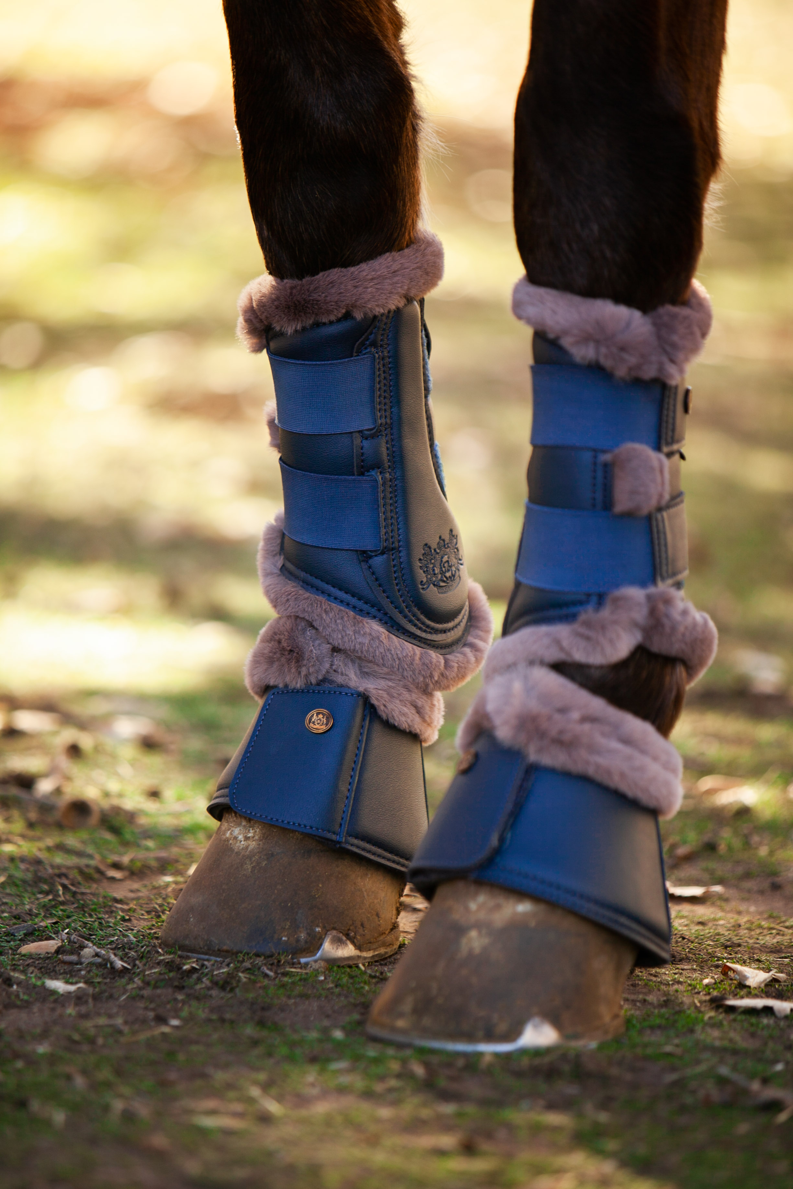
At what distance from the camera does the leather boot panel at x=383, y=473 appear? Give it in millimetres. roughly 989 mm
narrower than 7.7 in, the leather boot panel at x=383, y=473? yes
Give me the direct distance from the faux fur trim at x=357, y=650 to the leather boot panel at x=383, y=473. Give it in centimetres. roughly 10.2 cm
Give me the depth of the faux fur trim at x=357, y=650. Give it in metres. roughly 0.983 m
